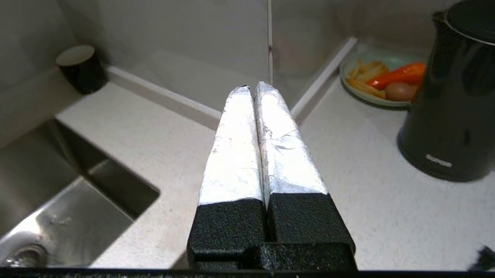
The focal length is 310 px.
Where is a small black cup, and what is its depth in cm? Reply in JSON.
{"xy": [80, 68], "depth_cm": 72.2}
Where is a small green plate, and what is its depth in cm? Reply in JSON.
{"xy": [367, 98], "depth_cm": 62.8}
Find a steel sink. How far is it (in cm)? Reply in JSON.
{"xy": [16, 216], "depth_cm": 74.9}
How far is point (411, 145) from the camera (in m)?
0.507
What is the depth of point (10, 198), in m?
0.722
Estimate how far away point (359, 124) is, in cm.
60.0
